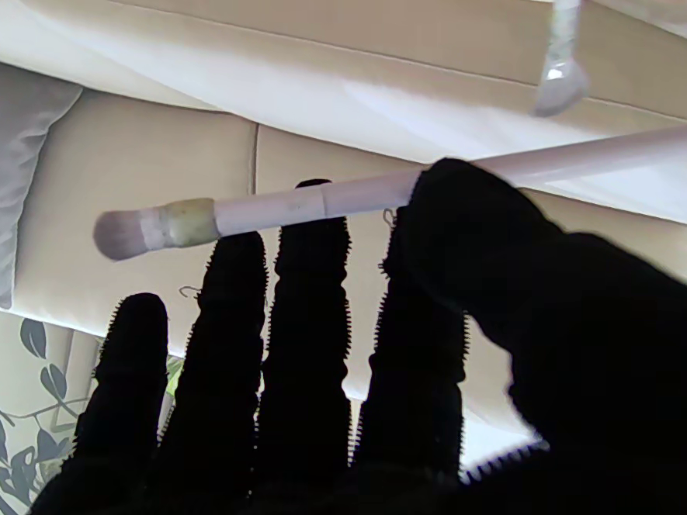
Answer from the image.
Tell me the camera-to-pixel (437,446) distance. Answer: 10.2 cm
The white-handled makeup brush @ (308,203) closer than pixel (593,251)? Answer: No
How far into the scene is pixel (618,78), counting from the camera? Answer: 36.2 cm
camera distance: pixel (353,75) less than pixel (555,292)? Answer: No
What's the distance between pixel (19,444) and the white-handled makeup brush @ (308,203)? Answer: 42.3 cm
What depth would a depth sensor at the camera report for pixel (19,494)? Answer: 36.7 cm
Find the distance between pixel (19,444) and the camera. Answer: 35.9 cm
